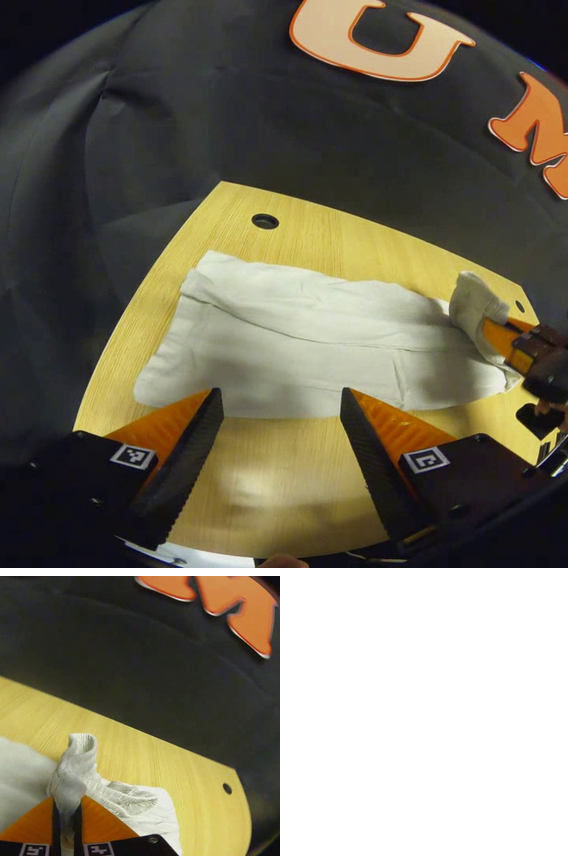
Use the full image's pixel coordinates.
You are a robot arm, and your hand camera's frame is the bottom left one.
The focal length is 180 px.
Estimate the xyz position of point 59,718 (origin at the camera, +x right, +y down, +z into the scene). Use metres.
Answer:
(-0.188, 0.007, 0.383)

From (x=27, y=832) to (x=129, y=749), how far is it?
0.349m

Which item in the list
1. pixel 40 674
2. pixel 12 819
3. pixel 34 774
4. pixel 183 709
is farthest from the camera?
pixel 183 709

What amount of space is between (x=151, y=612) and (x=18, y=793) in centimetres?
42.5

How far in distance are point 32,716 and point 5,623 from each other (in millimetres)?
275

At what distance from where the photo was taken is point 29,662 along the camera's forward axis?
14.03 inches

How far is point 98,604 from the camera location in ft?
0.948

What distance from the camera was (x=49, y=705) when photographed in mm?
407

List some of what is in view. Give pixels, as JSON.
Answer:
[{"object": "elastic ribbed band", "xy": [80, 759]}]

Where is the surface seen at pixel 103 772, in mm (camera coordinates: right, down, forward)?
(-61, 119, 306)

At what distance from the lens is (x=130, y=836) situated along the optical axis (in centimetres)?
8.0

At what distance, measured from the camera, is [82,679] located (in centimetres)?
40.2

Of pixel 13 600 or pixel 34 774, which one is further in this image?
pixel 13 600

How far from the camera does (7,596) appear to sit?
0.230m

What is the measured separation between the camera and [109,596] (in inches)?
10.97

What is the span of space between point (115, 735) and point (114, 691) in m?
0.122

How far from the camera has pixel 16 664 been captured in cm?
35.4

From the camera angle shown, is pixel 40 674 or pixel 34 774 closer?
pixel 34 774
